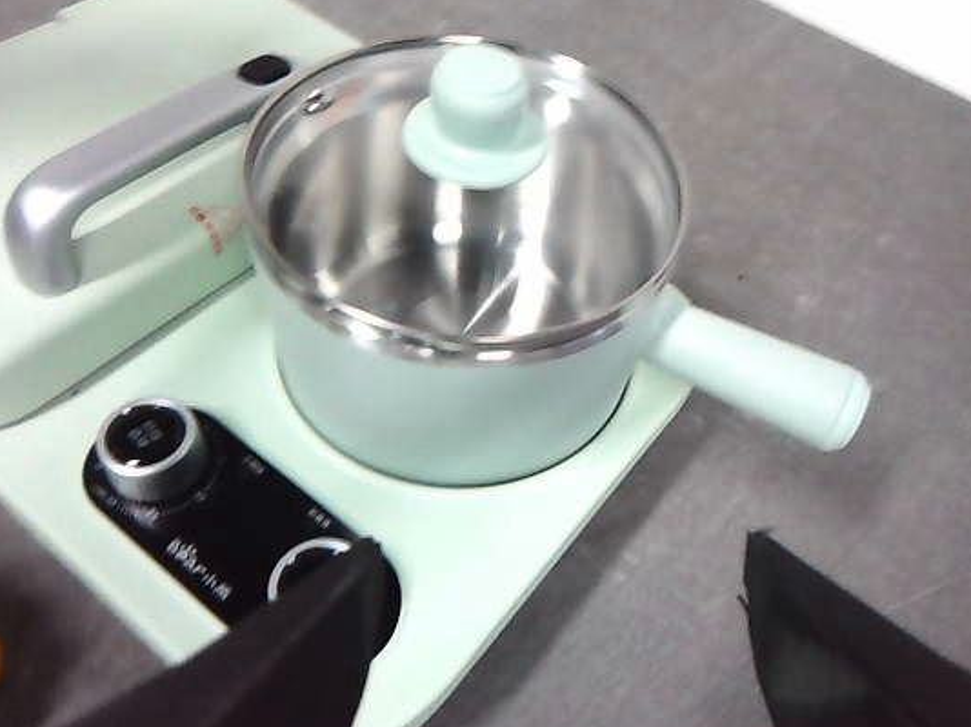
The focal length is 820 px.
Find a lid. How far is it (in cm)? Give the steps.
Location: (420, 149)
Opposite edges: (248, 198), (679, 198)
Apparent size = 679 - 248 = 431 px
Real size ≈ 15.2 cm
Depth = focal length · real size / apparent size = 820 · 15.2 / 431 = 28.9 cm
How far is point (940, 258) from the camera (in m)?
0.521
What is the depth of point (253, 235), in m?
0.267
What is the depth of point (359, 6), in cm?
60.3
